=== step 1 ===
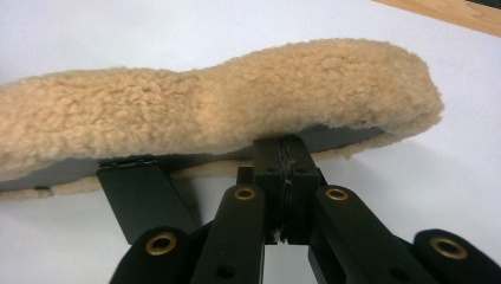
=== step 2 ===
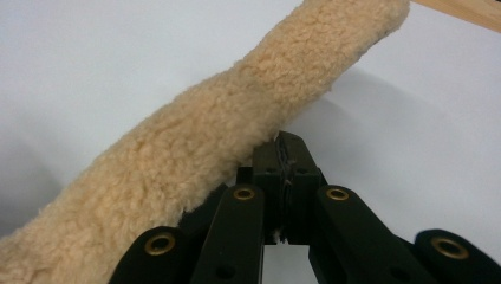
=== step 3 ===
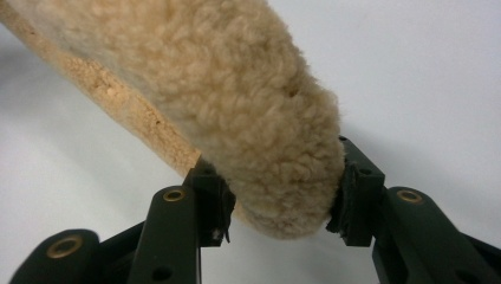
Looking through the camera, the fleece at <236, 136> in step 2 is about 0.09 metres away.
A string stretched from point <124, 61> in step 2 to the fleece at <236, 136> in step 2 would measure 0.22 metres.
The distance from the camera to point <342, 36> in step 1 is 0.27 metres.
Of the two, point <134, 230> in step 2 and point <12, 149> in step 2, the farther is point <12, 149> in step 2.
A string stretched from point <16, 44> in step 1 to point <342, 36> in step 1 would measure 0.36 metres.
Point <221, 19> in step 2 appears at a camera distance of 0.28 metres.
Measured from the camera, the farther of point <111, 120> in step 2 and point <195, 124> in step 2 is point <111, 120> in step 2.
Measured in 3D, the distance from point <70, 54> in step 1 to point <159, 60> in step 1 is 0.10 metres.
